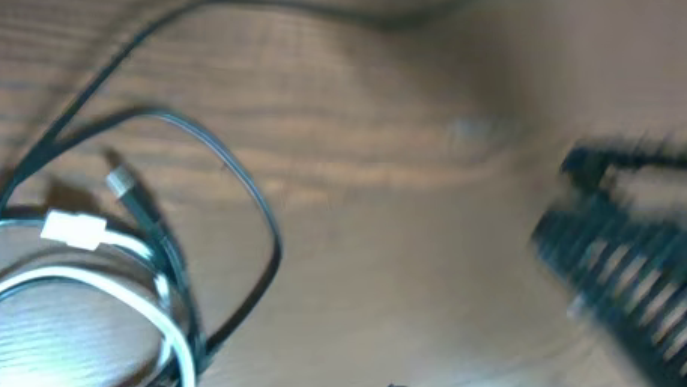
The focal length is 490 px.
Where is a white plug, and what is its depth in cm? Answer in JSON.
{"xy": [72, 228], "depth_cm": 22.6}
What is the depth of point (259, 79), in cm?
28.6
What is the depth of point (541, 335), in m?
0.446
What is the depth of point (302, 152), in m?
0.305
